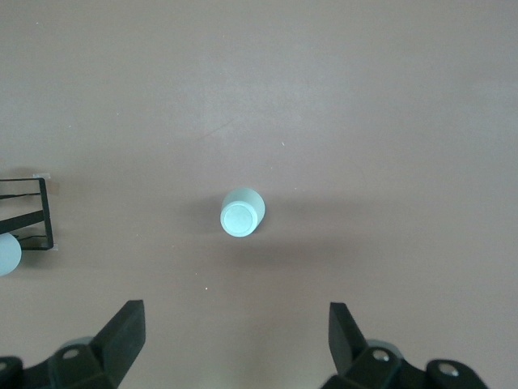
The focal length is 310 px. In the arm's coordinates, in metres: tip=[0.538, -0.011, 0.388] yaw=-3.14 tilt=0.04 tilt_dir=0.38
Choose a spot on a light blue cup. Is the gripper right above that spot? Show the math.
Light blue cup: at (244, 208)
Going straight down, the gripper lands at: (260, 203)
Offset right in the picture: about -0.023 m
Offset up in the picture: about 0.001 m
Picture right, in the arm's axes = (cos(yaw), sin(yaw)) = (cos(-3.14), sin(-3.14)) = (-1.000, -0.002)
Picture up, in the arm's axes = (-sin(yaw), cos(yaw)) = (0.002, -1.000)
Move = offset right * picture right + offset up * picture up = -0.023 * (-1.000, -0.002) + 0.001 * (0.002, -1.000) = (0.023, -0.001) m
Goal = tip + move = (0.538, -0.011) + (0.023, -0.001) = (0.561, -0.012) m
Length of the move = sqrt(0.023^2 + (-0.001)^2) = 0.023 m
Lined up (within 0.02 m)? 0.023 >= 0.02, so no
